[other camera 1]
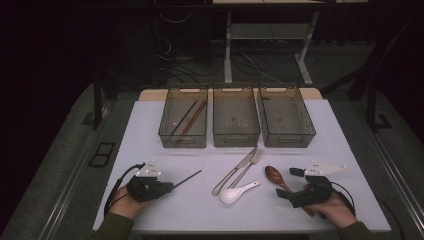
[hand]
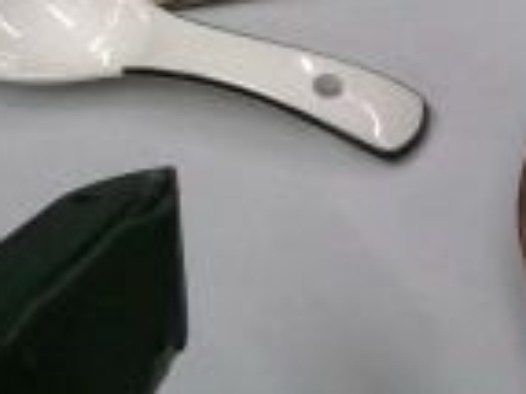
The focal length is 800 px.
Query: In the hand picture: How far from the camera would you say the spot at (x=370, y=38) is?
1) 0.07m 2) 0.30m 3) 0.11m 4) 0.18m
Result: 4
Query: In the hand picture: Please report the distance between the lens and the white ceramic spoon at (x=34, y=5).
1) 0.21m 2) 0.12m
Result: 1
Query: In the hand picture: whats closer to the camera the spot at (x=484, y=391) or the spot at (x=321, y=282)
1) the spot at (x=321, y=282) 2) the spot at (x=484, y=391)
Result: 2
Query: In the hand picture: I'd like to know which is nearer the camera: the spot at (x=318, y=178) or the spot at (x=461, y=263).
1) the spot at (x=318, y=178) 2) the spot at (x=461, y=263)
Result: 2
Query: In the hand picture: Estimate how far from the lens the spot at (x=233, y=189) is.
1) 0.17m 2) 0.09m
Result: 1
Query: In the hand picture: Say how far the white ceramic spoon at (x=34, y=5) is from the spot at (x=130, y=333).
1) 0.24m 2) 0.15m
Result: 2
